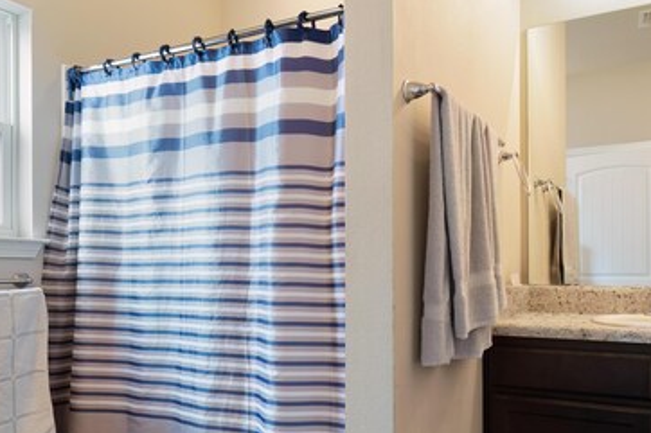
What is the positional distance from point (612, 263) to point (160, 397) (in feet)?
5.82

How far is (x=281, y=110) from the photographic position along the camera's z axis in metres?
1.71

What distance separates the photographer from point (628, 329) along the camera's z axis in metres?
1.47

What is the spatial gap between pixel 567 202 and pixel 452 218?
105 centimetres

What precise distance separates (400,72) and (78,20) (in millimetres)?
1651

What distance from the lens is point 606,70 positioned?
207cm

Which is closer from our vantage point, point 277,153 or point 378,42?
point 378,42

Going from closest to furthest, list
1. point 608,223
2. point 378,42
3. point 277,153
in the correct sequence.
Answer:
point 378,42, point 277,153, point 608,223

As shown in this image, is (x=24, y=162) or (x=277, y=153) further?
(x=24, y=162)

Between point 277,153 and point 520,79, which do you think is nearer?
point 277,153

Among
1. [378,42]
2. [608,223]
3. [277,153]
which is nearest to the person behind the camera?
[378,42]

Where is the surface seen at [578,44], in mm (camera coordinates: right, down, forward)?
(1025, -689, 2153)

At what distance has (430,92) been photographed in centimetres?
132

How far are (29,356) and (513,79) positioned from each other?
6.75ft

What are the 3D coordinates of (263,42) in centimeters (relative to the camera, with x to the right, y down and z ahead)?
(-18, -54, 180)

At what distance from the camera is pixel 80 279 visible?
83.1 inches

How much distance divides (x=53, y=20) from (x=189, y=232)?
105 cm

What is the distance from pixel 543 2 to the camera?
2249 millimetres

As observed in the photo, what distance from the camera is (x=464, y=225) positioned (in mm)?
1352

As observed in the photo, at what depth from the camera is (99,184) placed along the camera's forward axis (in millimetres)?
2118

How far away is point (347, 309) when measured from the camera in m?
1.25

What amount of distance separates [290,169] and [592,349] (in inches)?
42.2

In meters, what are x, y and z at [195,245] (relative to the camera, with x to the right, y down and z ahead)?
(-0.43, 0.11, 1.88)
